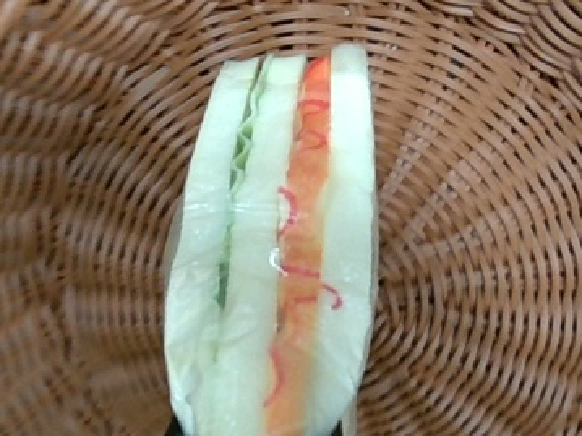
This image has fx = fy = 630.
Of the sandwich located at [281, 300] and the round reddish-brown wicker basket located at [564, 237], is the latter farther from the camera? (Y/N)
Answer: Y
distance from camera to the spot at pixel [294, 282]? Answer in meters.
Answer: Somewhere near 0.144 m.
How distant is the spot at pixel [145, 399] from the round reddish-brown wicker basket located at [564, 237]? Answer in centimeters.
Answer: I get 17.4 cm.
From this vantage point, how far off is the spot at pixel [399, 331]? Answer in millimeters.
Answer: 240 mm, roughly.
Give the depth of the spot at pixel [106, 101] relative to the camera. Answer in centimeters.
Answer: I'd say 23.6 cm.
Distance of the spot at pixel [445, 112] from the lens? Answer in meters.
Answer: It's roughly 0.224 m from the lens.
